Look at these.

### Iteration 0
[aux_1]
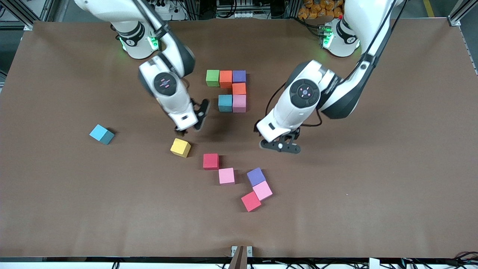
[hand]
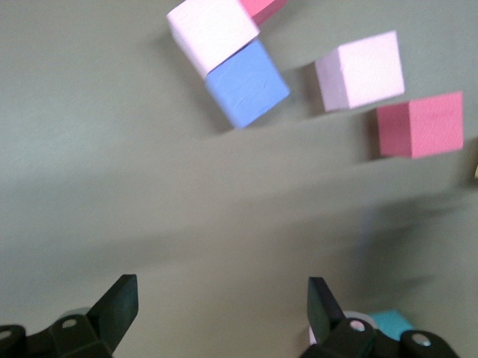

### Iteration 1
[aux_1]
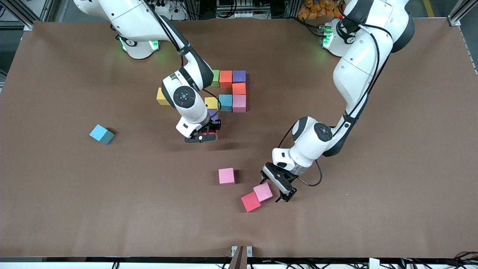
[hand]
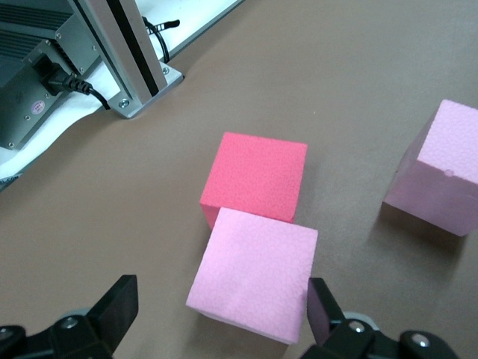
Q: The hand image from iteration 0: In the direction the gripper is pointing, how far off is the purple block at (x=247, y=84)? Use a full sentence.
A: Moving straight along its axis, the tool tip reaches the level of the purple block at (x=247, y=84) after 12.5 centimetres.
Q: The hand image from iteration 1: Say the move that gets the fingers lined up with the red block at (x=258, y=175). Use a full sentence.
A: The sideways and vertical offset from the gripper's axis to the red block at (x=258, y=175) is 2.2 centimetres to the right and 6.5 centimetres up.
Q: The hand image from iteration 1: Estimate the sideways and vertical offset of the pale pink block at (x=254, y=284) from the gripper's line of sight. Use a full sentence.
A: In its own frame, the gripper should go toward the pale pink block at (x=254, y=284) by 1.7 centimetres to the right and 0.8 centimetres up.
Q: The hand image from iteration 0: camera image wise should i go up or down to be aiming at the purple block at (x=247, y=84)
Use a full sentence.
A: To point right at the purple block at (x=247, y=84), the image-frame shift for the gripper is up.
